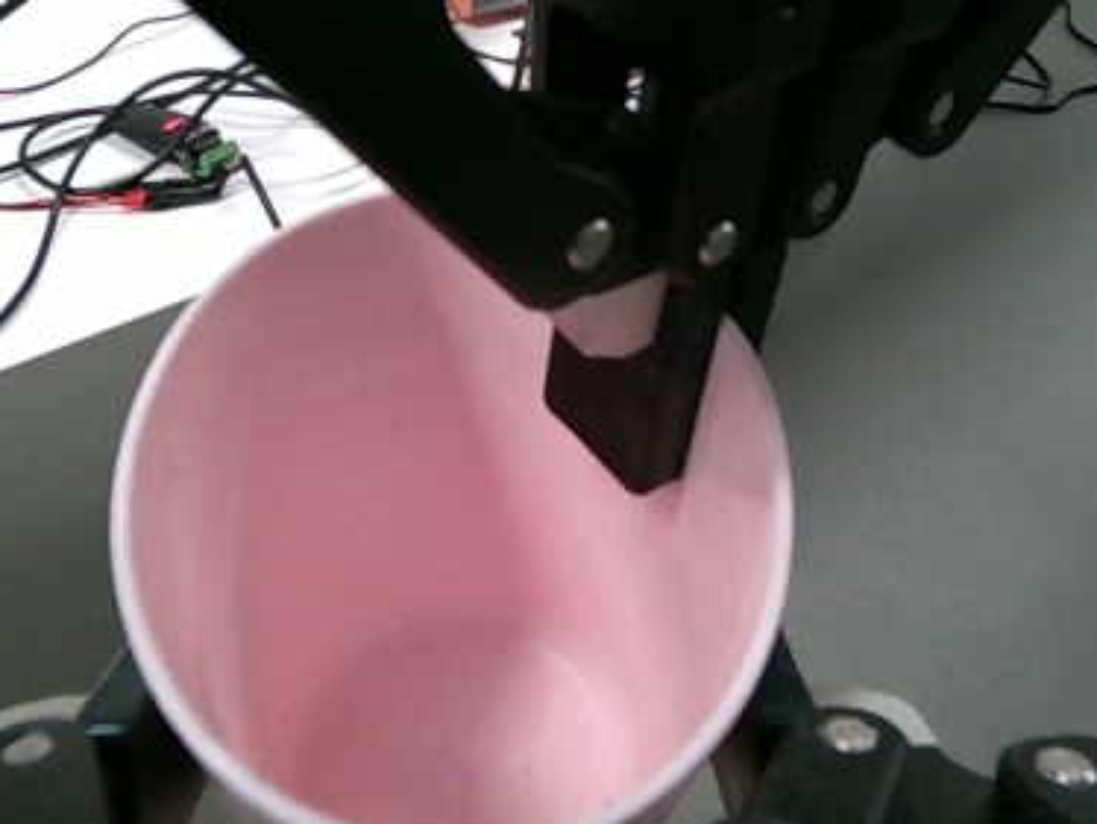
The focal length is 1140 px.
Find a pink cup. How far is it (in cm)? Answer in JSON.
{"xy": [450, 658], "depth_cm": 19.6}
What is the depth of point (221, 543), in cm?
14.1
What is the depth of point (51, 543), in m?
0.441
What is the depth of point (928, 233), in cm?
64.4
